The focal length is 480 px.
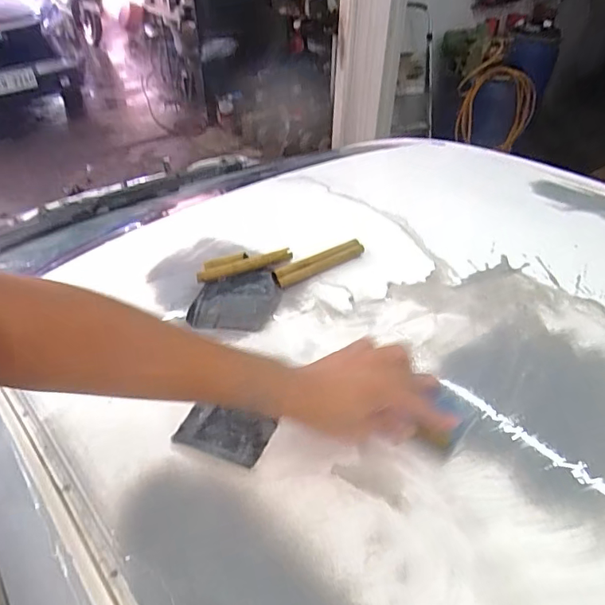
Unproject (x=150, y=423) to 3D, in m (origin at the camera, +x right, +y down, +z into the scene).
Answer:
(-0.156, 0.125, 0.491)

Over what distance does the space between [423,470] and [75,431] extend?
0.354 m

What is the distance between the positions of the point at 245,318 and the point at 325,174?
0.530 m

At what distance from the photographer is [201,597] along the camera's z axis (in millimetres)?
376

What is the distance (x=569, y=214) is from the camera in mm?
763

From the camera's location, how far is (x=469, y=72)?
8.453ft

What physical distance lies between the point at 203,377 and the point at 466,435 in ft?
0.844

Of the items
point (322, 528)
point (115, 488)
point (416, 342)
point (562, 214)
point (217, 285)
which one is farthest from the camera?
point (562, 214)

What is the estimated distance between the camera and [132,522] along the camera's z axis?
16.83 inches

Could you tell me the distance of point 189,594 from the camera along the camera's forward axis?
378 mm

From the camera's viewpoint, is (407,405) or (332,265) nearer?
(407,405)

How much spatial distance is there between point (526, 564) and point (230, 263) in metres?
0.477

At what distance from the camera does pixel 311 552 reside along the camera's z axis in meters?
0.392

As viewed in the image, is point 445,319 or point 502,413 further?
point 445,319

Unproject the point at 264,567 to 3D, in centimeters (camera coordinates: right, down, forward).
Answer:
(-3.1, 21.5, 38.7)

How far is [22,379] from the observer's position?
13.19 inches

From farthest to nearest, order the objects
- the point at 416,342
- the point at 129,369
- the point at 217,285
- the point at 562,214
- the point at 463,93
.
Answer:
the point at 463,93 > the point at 562,214 > the point at 217,285 > the point at 416,342 > the point at 129,369

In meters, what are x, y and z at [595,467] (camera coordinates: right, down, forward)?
(0.263, 0.148, 0.429)

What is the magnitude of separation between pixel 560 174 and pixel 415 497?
0.734 m

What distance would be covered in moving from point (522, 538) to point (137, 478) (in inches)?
13.58

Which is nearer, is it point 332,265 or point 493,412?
point 493,412

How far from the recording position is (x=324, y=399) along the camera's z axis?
40.5 cm

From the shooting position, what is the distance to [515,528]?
0.397 metres
